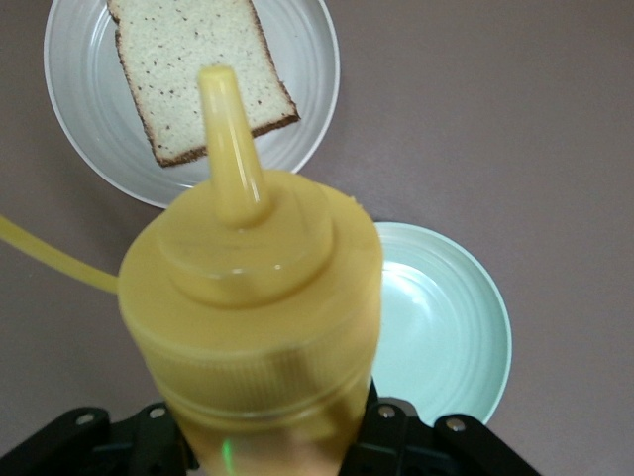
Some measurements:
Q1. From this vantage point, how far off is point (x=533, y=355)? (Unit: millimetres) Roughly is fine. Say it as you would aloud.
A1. three hundred twenty-three millimetres

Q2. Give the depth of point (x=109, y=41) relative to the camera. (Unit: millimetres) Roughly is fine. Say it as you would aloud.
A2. two hundred seventy-one millimetres

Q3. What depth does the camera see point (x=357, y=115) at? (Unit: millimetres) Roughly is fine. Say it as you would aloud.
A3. three hundred millimetres

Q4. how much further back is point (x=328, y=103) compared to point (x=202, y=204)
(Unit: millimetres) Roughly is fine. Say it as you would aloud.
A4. one hundred ninety-one millimetres

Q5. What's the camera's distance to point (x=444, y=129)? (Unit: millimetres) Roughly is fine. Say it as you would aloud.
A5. three hundred five millimetres

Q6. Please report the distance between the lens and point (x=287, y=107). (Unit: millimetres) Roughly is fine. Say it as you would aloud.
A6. two hundred seventy-nine millimetres

